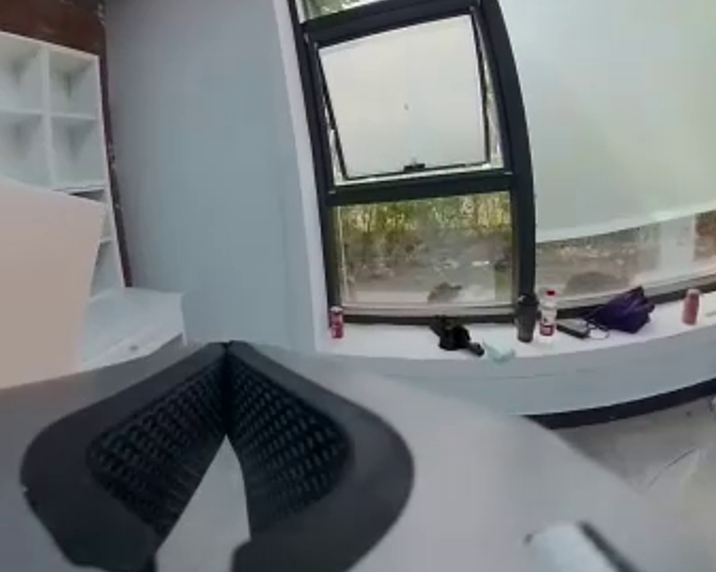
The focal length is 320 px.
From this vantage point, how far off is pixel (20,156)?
77.1 cm
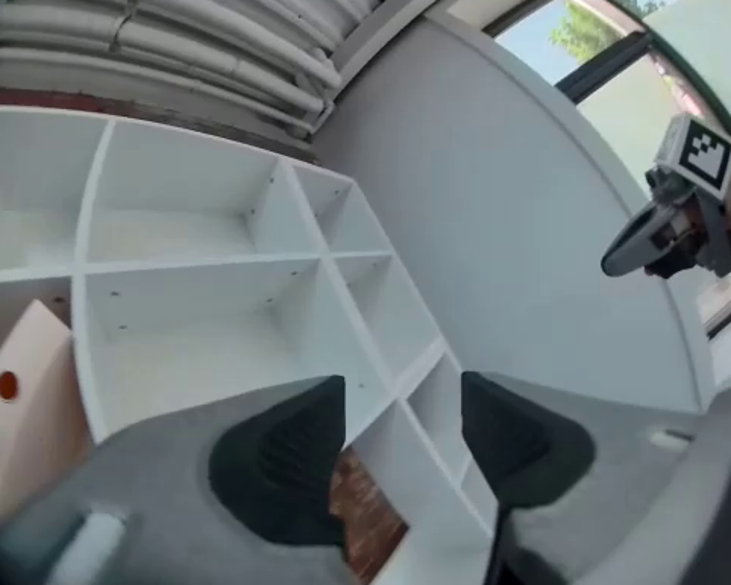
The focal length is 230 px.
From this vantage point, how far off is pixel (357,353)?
45.7 cm
